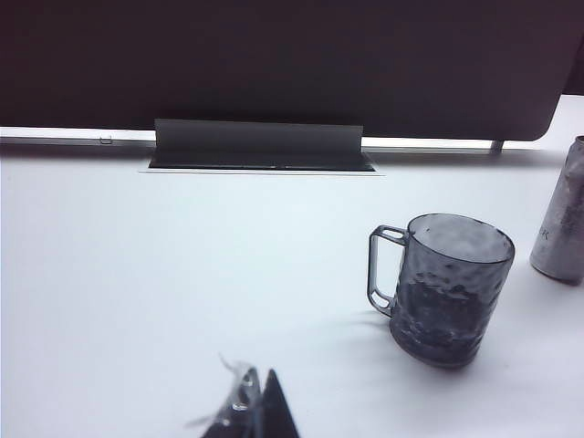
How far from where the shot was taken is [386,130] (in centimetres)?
79.2

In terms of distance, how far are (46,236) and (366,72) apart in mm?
554

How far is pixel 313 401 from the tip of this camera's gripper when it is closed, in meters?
0.21

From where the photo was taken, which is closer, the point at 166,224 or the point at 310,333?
the point at 310,333

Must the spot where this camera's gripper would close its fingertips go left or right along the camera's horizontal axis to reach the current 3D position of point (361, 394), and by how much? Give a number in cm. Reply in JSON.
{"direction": "right", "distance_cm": 5.3}

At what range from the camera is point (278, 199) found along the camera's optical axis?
0.58 meters

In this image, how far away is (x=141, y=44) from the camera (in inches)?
25.76

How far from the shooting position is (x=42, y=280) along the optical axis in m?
0.38

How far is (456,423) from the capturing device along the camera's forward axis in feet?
0.92

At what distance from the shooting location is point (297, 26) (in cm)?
67.5

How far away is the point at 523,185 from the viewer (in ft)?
2.29

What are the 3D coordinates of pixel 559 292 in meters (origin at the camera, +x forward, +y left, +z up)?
(0.426, -0.266, -0.074)

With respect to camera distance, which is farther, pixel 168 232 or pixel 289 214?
pixel 289 214

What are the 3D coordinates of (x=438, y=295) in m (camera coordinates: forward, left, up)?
(0.298, -0.100, -0.054)

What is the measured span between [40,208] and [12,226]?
0.156ft

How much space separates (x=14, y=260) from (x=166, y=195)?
0.20 meters

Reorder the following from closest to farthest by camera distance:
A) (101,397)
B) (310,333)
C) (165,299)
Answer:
(101,397) → (310,333) → (165,299)

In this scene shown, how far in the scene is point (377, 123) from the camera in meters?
0.78

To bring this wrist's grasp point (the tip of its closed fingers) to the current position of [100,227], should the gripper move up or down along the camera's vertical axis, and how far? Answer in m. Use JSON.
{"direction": "up", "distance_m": 0.029}

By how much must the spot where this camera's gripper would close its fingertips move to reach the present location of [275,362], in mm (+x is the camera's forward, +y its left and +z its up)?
(220, 9, -70)

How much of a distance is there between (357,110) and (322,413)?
0.59m

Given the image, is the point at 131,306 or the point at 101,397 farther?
the point at 131,306

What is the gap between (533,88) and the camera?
31.23 inches

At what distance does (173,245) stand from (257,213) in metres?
0.12

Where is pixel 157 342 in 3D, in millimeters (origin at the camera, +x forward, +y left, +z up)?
(324, 111, -96)

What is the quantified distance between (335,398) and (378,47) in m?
0.60

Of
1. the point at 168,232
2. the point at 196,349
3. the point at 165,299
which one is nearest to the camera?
the point at 196,349
